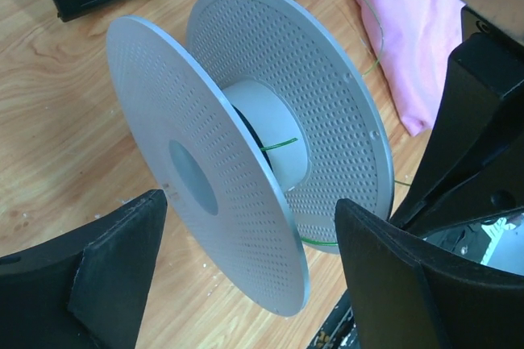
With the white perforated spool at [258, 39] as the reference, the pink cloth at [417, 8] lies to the right in the picture.
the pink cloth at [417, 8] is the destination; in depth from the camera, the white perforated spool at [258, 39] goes farther
